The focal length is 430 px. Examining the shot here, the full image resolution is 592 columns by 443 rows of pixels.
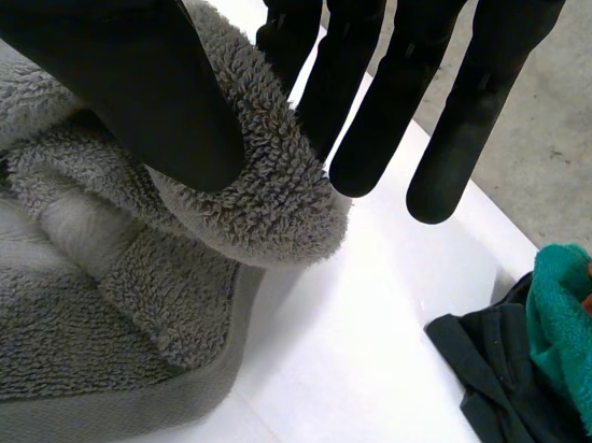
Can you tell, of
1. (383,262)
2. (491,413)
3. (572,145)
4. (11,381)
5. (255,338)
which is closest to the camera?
(11,381)

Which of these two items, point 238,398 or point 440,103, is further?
point 440,103

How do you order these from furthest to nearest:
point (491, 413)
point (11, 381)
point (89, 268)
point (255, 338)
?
1. point (491, 413)
2. point (255, 338)
3. point (89, 268)
4. point (11, 381)

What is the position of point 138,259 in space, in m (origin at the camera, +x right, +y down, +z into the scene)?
(-0.069, 0.017, 0.187)

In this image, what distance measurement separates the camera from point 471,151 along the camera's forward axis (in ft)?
0.39

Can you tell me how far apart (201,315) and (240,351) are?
0.03 meters

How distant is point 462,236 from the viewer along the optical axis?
46.6 cm

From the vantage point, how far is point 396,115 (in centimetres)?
12.9

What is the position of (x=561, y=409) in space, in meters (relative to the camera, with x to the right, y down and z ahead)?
(0.167, 0.118, 0.267)

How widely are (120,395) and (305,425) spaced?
90 millimetres

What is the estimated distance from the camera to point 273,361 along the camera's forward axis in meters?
0.22

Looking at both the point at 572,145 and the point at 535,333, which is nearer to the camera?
the point at 535,333

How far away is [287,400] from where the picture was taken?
0.689ft

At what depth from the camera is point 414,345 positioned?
0.30 meters

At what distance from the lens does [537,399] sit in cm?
26.8

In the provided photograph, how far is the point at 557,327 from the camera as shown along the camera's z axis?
0.27 metres

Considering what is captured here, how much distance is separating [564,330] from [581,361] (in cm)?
3.0

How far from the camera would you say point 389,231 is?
0.38 meters

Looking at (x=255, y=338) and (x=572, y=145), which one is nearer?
(x=255, y=338)

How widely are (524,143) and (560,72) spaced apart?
100mm

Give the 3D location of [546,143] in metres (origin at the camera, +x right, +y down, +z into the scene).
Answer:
(0.344, -0.107, 0.574)

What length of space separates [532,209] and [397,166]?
0.26 meters

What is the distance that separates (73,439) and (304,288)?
149 mm
